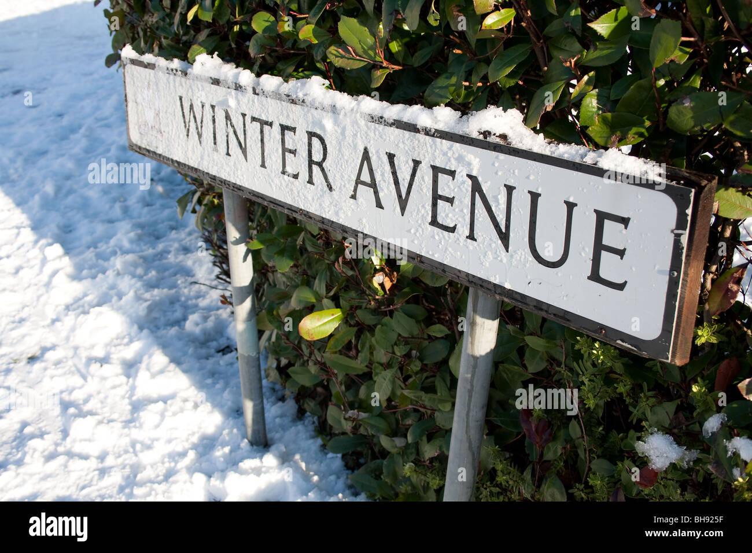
Compute the depth of the galvanized pole near x=246, y=314 in camera coordinates.
[A] 5.5 feet
[B] 12.0 feet
A
